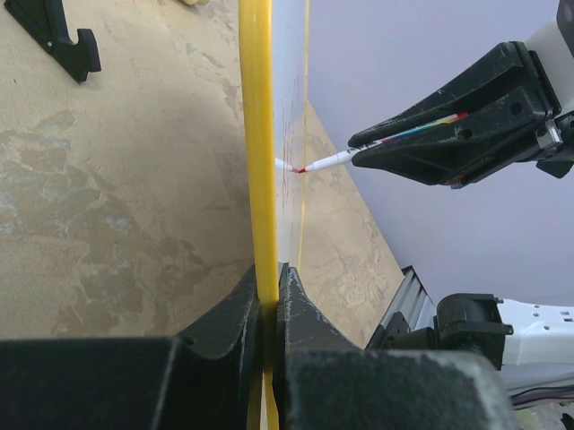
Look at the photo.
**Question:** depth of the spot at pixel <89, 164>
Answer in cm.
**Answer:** about 26.1 centimeters

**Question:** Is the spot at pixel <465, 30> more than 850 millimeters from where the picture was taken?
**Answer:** no

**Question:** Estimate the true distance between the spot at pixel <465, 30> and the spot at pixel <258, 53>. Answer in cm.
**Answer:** about 69.1 centimeters

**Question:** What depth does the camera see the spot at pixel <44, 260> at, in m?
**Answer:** about 0.209 meters

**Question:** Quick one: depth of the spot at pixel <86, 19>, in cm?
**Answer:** about 32.6 centimeters

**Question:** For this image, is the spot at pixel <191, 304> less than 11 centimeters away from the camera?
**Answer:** no

